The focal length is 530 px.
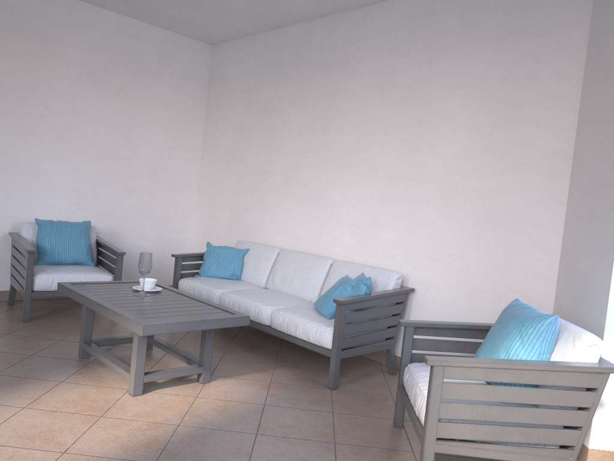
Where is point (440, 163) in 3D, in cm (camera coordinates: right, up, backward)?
(98, 49, -390)

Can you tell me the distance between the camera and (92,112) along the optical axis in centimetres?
530

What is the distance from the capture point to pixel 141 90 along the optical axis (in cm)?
562

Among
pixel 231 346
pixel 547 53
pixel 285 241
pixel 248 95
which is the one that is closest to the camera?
pixel 547 53

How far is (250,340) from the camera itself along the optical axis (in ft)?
14.7

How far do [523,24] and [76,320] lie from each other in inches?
162

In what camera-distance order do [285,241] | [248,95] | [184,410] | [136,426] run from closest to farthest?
[136,426] → [184,410] → [285,241] → [248,95]

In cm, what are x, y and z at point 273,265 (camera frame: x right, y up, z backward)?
(-31, -32, -487)

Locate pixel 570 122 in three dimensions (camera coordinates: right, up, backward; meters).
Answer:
(1.61, 0.66, -3.25)

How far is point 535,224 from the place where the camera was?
3.38 metres

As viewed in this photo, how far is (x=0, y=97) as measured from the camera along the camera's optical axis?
186 inches

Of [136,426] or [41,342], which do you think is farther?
[41,342]

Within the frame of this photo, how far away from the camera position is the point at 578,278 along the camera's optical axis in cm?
301

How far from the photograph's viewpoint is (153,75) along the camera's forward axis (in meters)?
5.70

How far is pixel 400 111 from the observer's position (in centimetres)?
418

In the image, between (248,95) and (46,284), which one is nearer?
(46,284)

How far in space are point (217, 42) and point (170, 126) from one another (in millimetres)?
1107

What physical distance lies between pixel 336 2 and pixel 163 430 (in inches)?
140

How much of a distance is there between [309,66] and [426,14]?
1.28 m

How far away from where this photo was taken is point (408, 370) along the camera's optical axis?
2838 mm

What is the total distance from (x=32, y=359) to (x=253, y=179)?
2750mm

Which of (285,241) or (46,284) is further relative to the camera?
(285,241)

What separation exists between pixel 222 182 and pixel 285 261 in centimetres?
160
